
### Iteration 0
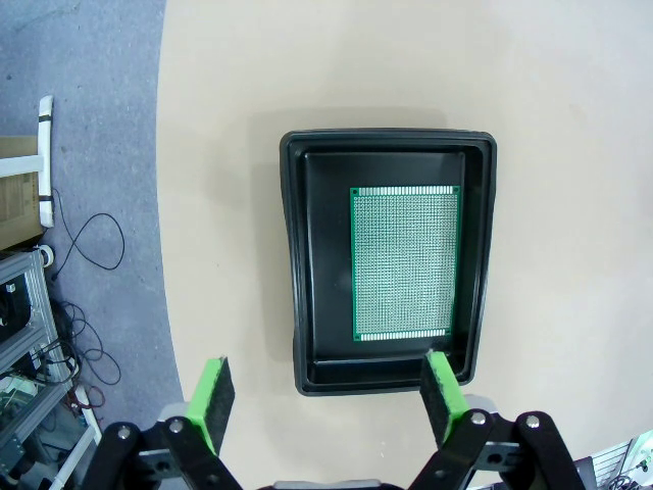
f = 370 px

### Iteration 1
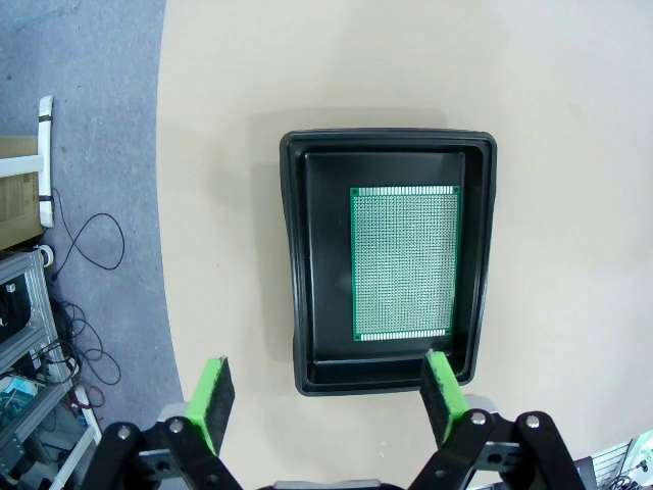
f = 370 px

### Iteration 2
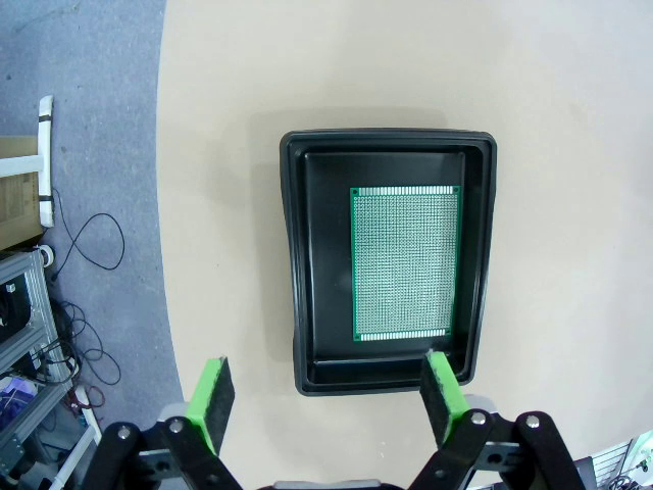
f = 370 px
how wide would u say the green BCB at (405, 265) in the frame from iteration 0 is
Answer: roughly 7.9 centimeters
